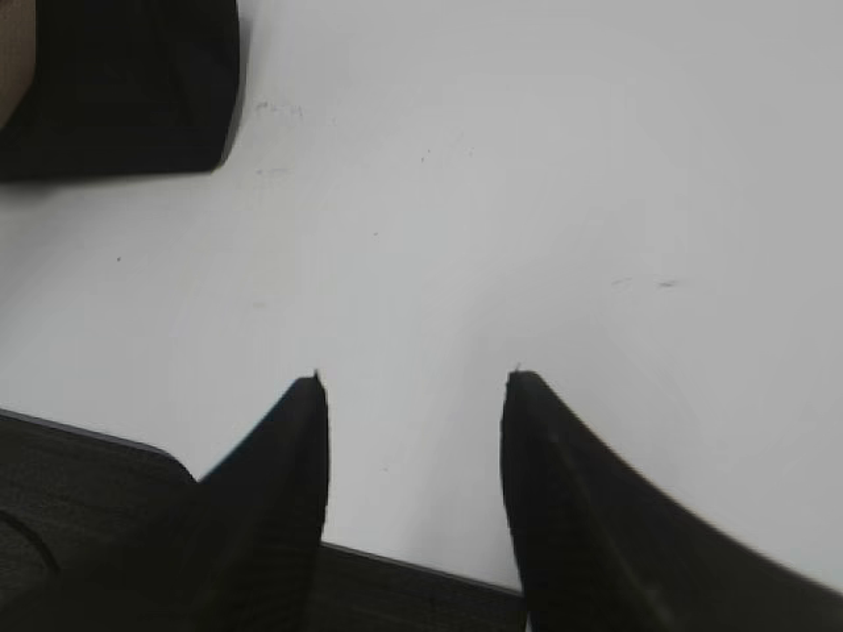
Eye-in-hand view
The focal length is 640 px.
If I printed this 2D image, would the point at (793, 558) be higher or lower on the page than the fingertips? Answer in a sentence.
In the 2D image, the point at (793, 558) appears lower than the fingertips.
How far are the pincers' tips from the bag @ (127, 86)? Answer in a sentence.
The distance from the fingertips to the bag @ (127, 86) is 32 centimeters.
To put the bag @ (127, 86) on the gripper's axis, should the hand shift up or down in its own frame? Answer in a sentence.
In the gripper frame, the vertical direction toward the bag @ (127, 86) is up.
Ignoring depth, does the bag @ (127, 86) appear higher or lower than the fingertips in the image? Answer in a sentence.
In the image, the bag @ (127, 86) appears higher than the fingertips.
